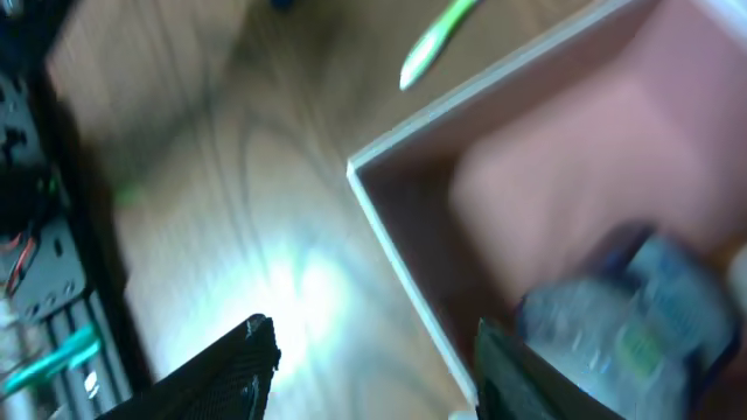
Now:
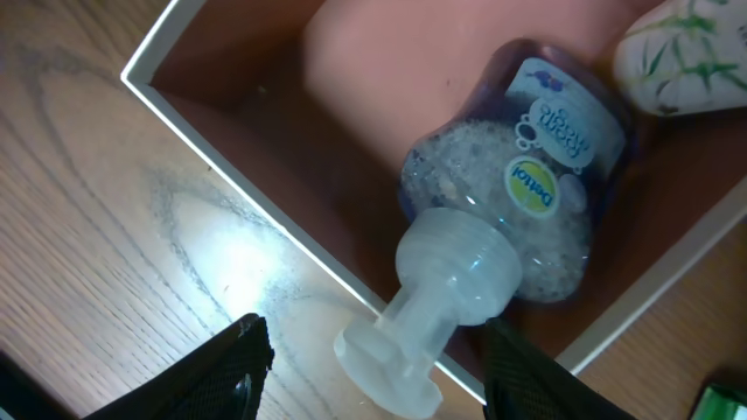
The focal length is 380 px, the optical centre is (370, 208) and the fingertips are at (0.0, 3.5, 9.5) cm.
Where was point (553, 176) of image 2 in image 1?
[659, 351]
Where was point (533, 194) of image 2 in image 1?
[638, 359]
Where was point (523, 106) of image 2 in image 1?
[640, 283]
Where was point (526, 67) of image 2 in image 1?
[646, 247]
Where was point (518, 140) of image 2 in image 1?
[632, 309]
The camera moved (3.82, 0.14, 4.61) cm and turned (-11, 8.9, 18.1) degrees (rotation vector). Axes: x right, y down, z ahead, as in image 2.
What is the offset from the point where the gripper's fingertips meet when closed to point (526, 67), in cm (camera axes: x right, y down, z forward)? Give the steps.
In image 1: (646, 247)
Lens distortion: small
Corrected for the turn = (646, 247) rotated by (11, -8.9, -18.1) degrees = (557, 102)
Shift in y = 102 - 67 = 35 px
Pixels from centre = 102 - 208 = -106 px
Depth = (focal length · move down - pixels from centre · move ahead) / shift = (380 · 0.14 - (-106) · 4.61) / 35 = (53.2 - (-488.66)) / 35 = 541.86 / 35 = 15.5 cm
Right of the camera = (x - centre x) · depth / focal length = (526 - 370) · 15.5 / 380 = 6.4 cm
Down from the camera = (y - centre y) · depth / focal length = (67 - 208) · 15.5 / 380 = -5.8 cm
From the fingertips = (right, down, depth) - fingertips = (6.4, -5.8, 15.5) - (0.0, 3.5, 9.5) = (6.4, -9.3, 6.0) cm
Would closing now pinch that exact spot? no
